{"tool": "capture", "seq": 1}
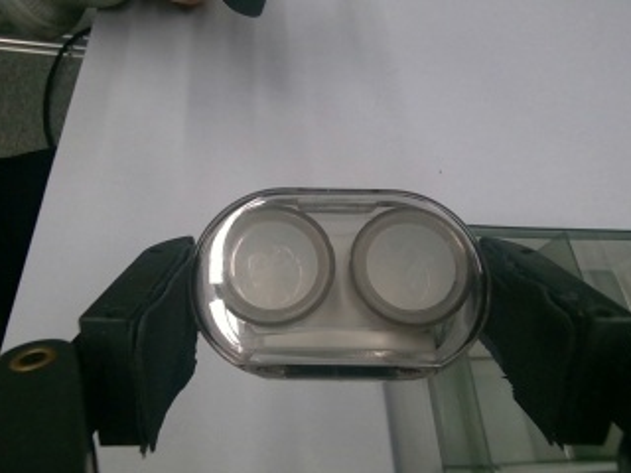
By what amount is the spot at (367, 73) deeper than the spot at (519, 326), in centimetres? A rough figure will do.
21
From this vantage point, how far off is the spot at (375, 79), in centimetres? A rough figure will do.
29
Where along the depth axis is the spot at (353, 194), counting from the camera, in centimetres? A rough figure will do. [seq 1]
8
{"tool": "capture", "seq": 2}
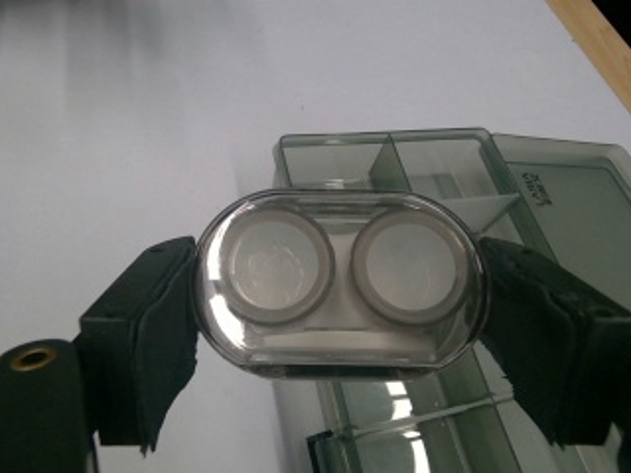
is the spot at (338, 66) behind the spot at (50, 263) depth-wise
Yes.
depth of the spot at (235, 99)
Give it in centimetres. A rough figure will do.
29
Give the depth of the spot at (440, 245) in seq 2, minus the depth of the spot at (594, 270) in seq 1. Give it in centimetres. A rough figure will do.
-16
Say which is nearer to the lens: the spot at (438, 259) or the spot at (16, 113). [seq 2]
spot at (438, 259)
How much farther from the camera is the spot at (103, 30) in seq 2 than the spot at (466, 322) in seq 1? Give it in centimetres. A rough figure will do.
22
